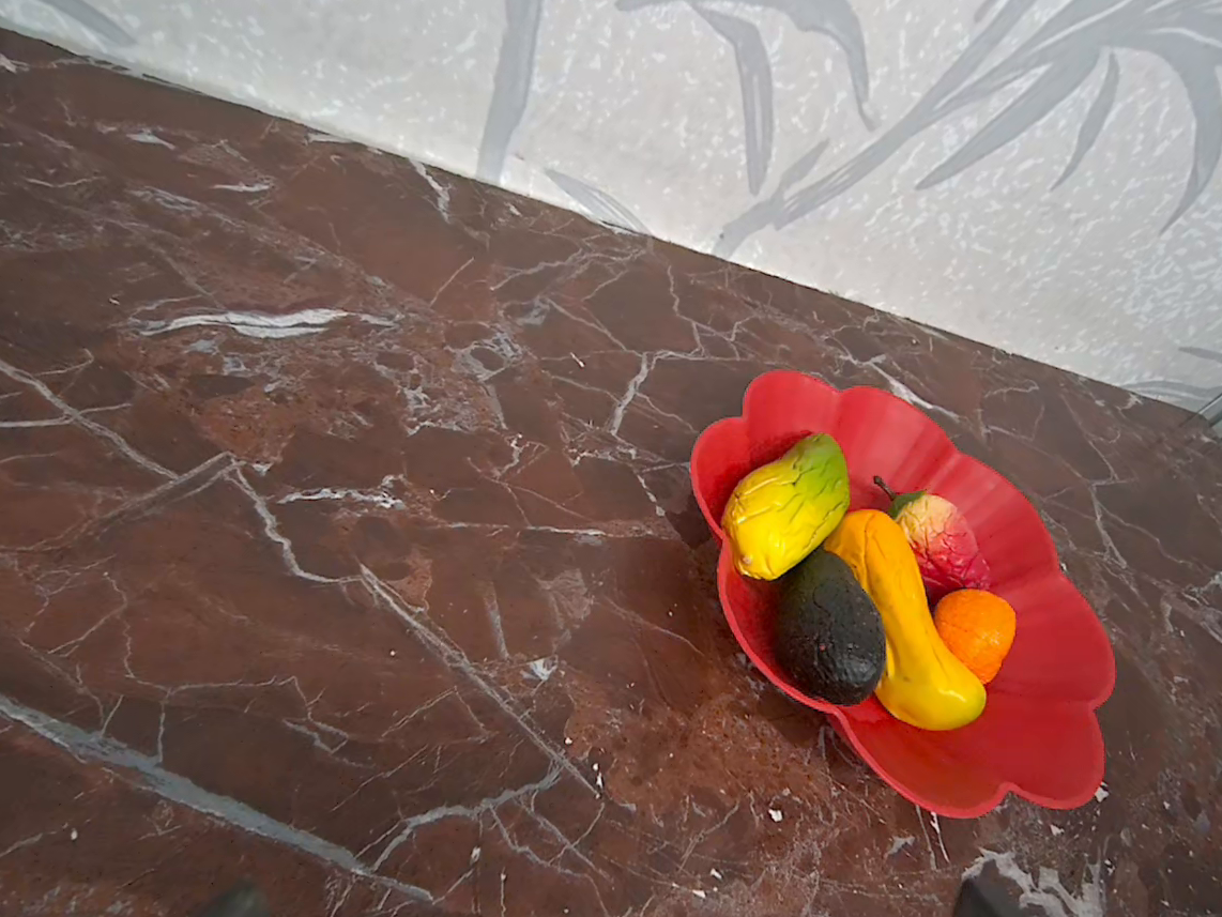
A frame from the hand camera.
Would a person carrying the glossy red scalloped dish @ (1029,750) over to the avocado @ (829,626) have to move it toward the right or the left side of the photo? left
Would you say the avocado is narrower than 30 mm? No
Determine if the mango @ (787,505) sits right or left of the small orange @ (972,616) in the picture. left
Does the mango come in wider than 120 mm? No
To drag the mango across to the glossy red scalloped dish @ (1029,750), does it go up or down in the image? down
